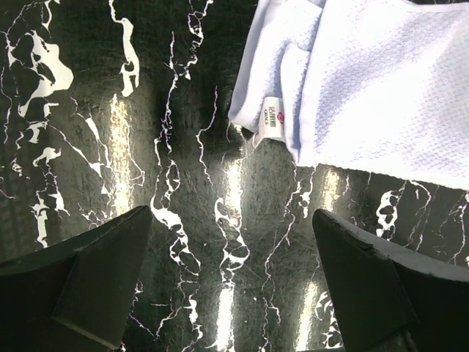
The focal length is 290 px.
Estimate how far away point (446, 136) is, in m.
0.25
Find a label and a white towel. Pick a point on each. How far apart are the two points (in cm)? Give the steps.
Label: at (272, 116), depth ≈ 21.2 cm
White towel: at (282, 22), depth ≈ 20.9 cm
Difference in the image plane ≈ 6.9 cm
Depth difference = 21.2 - 20.9 = 0.3 cm
Straight-line distance = sqrt(difference in the image plane^2 + depth difference^2) = sqrt(6.9^2 + 0.3^2) = 6.9 cm
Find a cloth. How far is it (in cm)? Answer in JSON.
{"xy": [378, 104], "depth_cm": 23.1}
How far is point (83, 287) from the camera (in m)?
0.08
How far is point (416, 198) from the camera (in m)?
0.29
